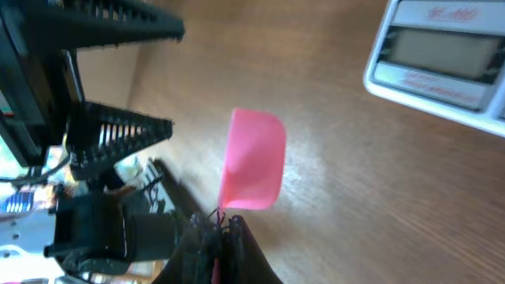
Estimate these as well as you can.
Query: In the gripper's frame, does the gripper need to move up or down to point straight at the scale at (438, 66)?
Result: up
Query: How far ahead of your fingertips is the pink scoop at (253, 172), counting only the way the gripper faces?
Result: 13 millimeters
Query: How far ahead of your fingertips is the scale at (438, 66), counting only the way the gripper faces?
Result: 91 millimeters
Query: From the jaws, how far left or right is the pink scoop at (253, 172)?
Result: right: 10 millimeters
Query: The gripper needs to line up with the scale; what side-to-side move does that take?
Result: right: 122 millimeters
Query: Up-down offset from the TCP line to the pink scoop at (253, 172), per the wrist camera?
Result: up: 14 millimeters
